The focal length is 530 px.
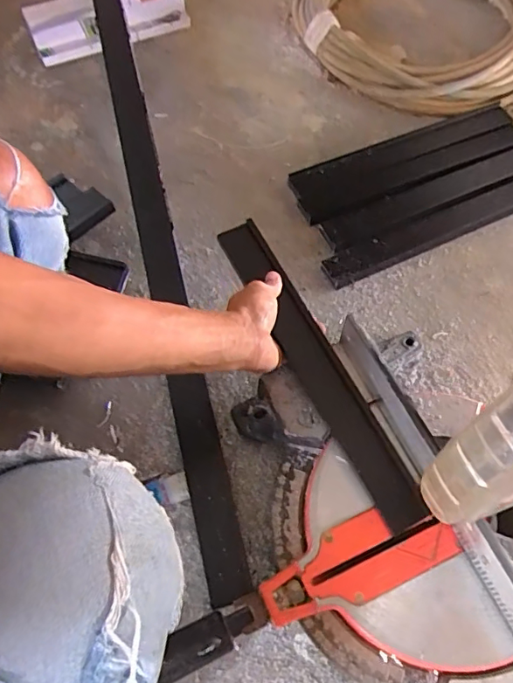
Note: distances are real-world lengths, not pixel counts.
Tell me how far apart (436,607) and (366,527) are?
3.67 inches

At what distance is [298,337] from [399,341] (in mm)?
162

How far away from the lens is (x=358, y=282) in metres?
0.726

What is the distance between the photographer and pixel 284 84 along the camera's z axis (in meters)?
0.957

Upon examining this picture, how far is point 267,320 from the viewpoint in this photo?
1.658ft

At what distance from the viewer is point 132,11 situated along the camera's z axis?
3.162ft

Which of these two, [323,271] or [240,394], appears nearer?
[240,394]

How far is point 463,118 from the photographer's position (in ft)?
2.826

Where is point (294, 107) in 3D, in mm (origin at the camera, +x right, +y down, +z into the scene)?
(65, -392, 922)

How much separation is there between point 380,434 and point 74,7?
871 mm

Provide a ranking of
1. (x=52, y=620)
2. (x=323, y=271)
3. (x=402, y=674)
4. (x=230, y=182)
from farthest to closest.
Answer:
1. (x=230, y=182)
2. (x=323, y=271)
3. (x=402, y=674)
4. (x=52, y=620)

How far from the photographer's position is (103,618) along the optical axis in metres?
0.215

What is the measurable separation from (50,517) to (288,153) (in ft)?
2.402

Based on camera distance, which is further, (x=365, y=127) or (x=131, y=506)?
(x=365, y=127)

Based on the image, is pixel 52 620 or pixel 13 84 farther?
pixel 13 84

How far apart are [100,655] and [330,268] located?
59.4 cm

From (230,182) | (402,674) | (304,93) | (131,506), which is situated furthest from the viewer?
(304,93)

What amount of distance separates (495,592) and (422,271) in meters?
0.434

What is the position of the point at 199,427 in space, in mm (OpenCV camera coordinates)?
(-63, 97, 591)

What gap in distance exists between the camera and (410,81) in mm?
873

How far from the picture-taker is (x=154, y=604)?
232mm

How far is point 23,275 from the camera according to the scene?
39.1 centimetres

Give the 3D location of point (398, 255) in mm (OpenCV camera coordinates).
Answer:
(197, -118, 727)
